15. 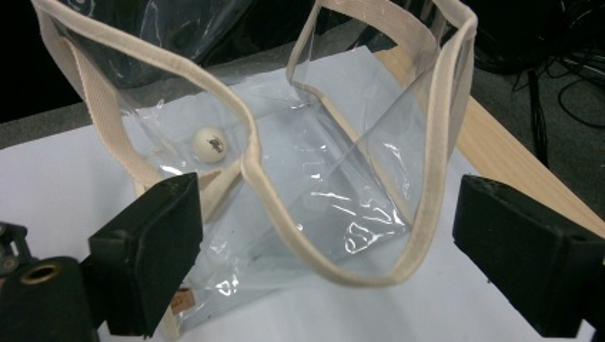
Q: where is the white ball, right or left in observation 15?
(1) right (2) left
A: 2
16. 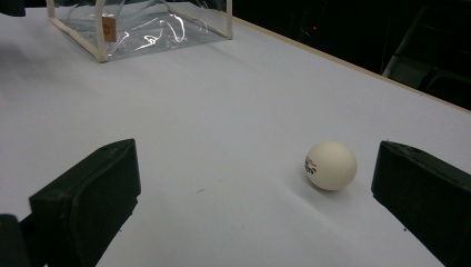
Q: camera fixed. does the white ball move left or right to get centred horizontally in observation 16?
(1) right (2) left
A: 2
